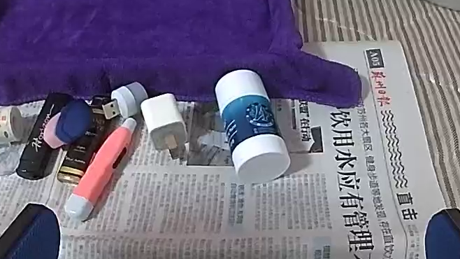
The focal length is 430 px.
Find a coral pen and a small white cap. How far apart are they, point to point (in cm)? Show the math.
Coral pen: pixel (81, 204), depth ≈ 26.0 cm
Small white cap: pixel (260, 160), depth ≈ 26.6 cm
Difference in the image plane ≈ 12.1 cm
Depth difference = 26.6 - 26.0 = 0.6 cm
Distance = √(difference in the image plane² + depth difference²) = √(12.1² + 0.6²) = 12.1 cm
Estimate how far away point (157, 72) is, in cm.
31.8
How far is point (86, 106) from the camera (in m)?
0.303
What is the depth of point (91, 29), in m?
0.395
